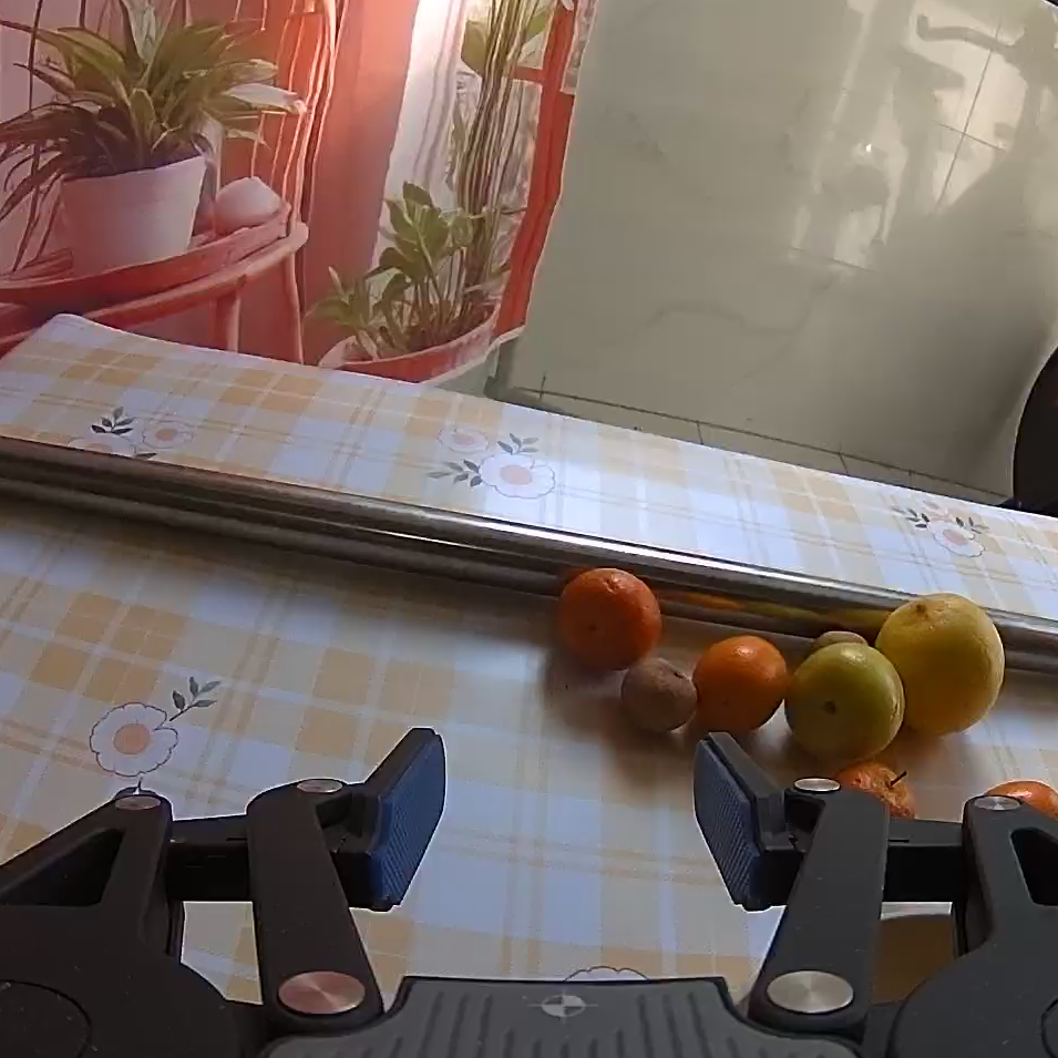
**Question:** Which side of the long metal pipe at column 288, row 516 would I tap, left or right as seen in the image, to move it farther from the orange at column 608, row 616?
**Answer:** Right

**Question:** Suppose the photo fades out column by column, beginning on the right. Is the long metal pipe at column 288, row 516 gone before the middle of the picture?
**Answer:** No

